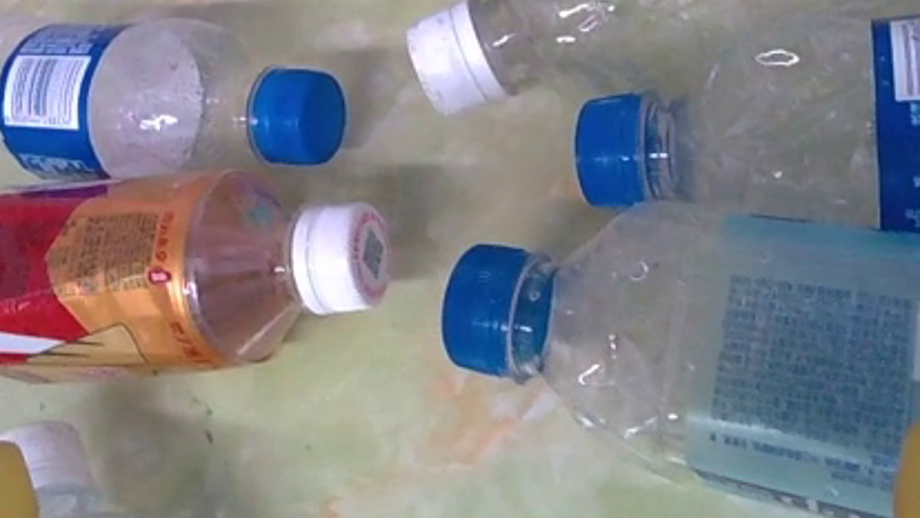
What lateral offset separates the blue cap located at (298, 103) from the gripper's fingertips in inches?
=> 1.8 to the left
how far the blue-labelled bottle located at (763, 356) from gripper fingers
I need it in inches. Just the number.
=> 3.7
Is the gripper's aim off the blue-capped bottle located at (152, 96) by no more than 2 inches?
=> Nope.
how far in front of the tool tip is the blue-capped bottle located at (152, 96), along the approach
I need it in inches. Just the number.
=> 7.2
After going 10 inches forward, am I still short of the blue cap located at (298, 103)?
=> Nope.
